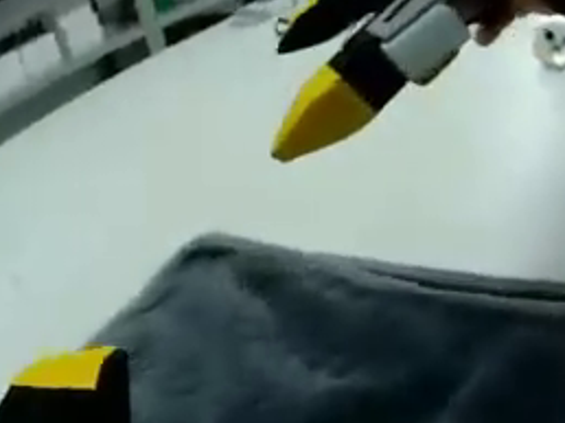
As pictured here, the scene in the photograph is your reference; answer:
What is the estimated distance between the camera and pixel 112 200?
0.50 metres

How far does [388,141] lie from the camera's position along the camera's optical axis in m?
0.44

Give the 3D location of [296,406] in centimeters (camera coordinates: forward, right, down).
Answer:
(21.7, 0.3, 9.6)

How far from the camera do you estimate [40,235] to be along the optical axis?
480mm

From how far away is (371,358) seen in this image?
0.23 metres

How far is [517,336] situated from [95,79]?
2.97 m

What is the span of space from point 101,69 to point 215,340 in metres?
2.86

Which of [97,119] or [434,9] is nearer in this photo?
[434,9]

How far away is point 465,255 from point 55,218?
0.44 meters

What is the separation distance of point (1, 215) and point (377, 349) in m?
0.56

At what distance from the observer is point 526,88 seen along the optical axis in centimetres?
45.8

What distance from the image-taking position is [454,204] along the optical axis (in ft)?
1.09

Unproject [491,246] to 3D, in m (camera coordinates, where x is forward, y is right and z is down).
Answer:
(0.285, 0.137, 0.026)

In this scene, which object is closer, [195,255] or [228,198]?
[195,255]

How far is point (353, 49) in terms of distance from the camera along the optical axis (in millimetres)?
173

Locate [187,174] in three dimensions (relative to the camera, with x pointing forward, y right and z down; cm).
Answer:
(50.1, -10.5, -3.8)

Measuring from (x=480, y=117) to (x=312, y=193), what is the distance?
7.61 inches

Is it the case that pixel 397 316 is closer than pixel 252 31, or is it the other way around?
pixel 397 316

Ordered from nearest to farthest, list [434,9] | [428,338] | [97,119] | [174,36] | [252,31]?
[434,9] → [428,338] → [97,119] → [252,31] → [174,36]

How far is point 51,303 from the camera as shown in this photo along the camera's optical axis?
36.9 cm

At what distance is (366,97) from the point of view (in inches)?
7.05

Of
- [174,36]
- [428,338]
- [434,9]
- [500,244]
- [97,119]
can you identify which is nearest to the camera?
[434,9]

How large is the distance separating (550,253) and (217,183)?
31.7 centimetres
